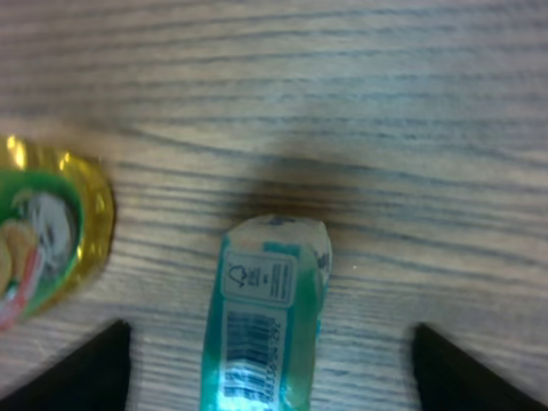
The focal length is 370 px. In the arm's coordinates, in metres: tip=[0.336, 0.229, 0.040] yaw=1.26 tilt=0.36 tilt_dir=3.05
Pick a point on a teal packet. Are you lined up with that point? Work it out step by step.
Teal packet: pixel (275, 258)
Spot straight below the gripper: (280, 339)
Error right in the image: about -0.001 m
Error up in the image: about 0.023 m
Image right, in the arm's axes = (cos(yaw), sin(yaw)) = (cos(1.26), sin(1.26)) = (0.306, 0.952)
Image up, in the arm's axes = (-sin(yaw), cos(yaw)) = (-0.952, 0.306)
Move = error right * image right + error up * image up = -0.001 * (0.306, 0.952) + 0.023 * (-0.952, 0.306) = (-0.022, 0.006) m
Goal = tip + move = (0.336, 0.229) + (-0.022, 0.006) = (0.314, 0.235) m
Length of the move = sqrt((-0.022)^2 + 0.006^2) = 0.023 m
Lined up (within 0.02 m)? 0.023 >= 0.02, so no
